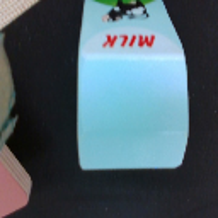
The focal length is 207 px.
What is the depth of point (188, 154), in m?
0.191
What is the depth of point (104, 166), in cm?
9.6
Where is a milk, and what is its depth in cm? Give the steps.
Pixel: (132, 94)
Endpoints: (77, 85), (186, 85)
Size in the image = 186 - 77 = 109 px
True size ~ 4.4 cm
Distance = focal length * true size / size in the image = 207 * 4.4 / 109 = 8.4 cm
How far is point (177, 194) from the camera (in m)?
0.214
